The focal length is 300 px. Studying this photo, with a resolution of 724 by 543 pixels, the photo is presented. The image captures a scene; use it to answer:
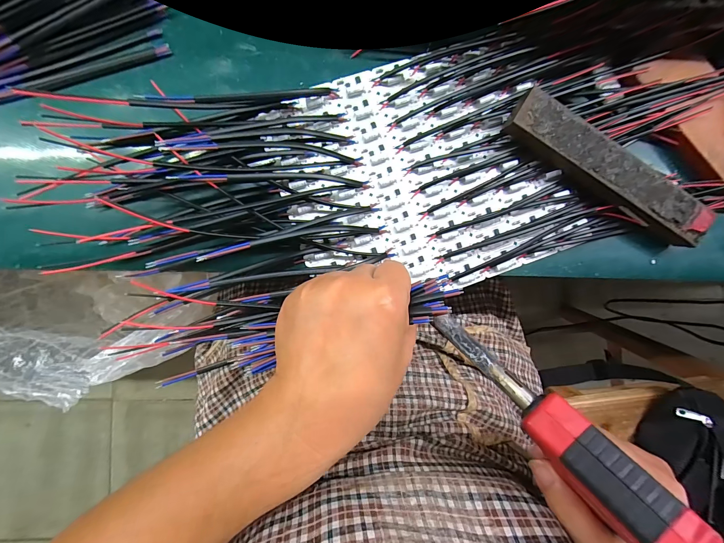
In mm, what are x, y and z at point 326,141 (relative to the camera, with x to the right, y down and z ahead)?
(-29, -108, 252)

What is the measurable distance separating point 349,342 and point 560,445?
12.4 cm

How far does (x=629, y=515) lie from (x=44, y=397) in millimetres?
499

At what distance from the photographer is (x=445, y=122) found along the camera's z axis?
260mm

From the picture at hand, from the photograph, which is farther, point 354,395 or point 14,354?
point 14,354

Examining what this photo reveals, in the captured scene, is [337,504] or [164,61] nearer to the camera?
[337,504]

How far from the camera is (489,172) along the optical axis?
0.262m

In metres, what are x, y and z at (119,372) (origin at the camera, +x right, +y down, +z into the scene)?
(-0.296, 0.124, 0.373)

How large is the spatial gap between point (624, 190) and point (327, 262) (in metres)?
0.247

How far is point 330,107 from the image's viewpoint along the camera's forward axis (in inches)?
9.98

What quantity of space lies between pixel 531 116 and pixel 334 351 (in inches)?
9.06

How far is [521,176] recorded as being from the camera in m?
0.262

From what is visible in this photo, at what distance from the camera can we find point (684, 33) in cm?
25.4

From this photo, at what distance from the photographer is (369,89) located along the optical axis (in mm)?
256

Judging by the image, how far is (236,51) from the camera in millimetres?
248

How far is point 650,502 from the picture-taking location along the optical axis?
141 mm

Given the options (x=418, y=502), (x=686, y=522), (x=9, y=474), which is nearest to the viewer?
(x=686, y=522)

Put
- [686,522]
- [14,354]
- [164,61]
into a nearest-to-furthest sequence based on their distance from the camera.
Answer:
[686,522]
[164,61]
[14,354]

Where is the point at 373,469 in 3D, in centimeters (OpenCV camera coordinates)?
(0.8, 14.2, 21.8)

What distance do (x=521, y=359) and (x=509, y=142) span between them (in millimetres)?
239

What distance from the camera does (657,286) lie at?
39.23 inches

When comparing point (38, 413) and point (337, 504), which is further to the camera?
point (38, 413)

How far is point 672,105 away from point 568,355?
2.668 feet
